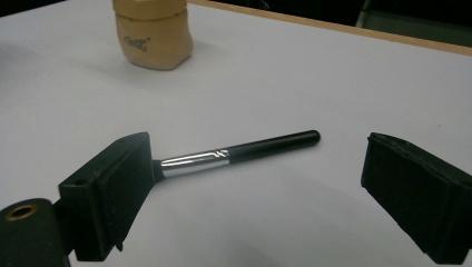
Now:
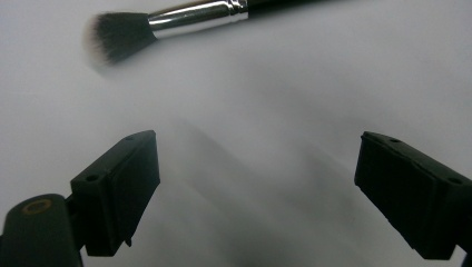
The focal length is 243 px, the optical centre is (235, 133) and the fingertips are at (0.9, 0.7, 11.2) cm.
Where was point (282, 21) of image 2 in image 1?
[253, 166]
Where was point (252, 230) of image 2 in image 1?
out of view
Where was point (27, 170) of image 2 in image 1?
out of view
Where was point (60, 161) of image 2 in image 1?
out of view
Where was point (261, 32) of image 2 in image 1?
[239, 173]
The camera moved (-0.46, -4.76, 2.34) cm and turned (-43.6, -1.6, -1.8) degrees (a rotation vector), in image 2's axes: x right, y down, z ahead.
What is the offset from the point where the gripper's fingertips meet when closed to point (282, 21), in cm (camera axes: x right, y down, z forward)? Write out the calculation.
Match in image 1: (253, 166)
Lens distortion: small
Without the rotation = (253, 166) rotated by (43.6, 1.6, 1.8) degrees = (267, -42)
Parallax in y = -42 - 21 = -63 px
Pixels from centre = -42 - 133 = -175 px
Depth = (focal length · move down - pixels from centre · move ahead) / parallax = (243 · (-4.76) - (-175) · 2.34) / (-63) = (-1156.68 - (-409.5)) / (-63) = -747.18 / (-63) = 11.9 cm
Right of the camera = (x - centre x) · depth / focal length = (282 - 235) · 11.9 / 243 = 2.3 cm
Down from the camera = (y - centre y) · depth / focal length = (21 - 133) · 11.9 / 243 = -5.5 cm
From the fingertips = (right, down, depth) - fingertips = (2.3, -5.5, 11.9) - (0.9, 0.7, 11.2) = (1.4, -6.2, 0.7) cm
Between the fingers? no
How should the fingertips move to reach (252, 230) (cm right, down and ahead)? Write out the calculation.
Match in image 1: out of view, so can't triangulate
Depth ≈ 11.8 cm
Right of the camera = (x - centre x) · depth / focal length = (252 - 235) · 11.8 / 243 = 0.8 cm
Down from the camera = (y - centre y) · depth / focal length = (230 - 133) · 11.8 / 243 = 4.7 cm
From the fingertips = (right, down, depth) - fingertips = (0.8, 4.7, 11.8) - (0.9, 0.7, 11.2) = (-0.1, 4.0, 0.6) cm
Between the fingers? no
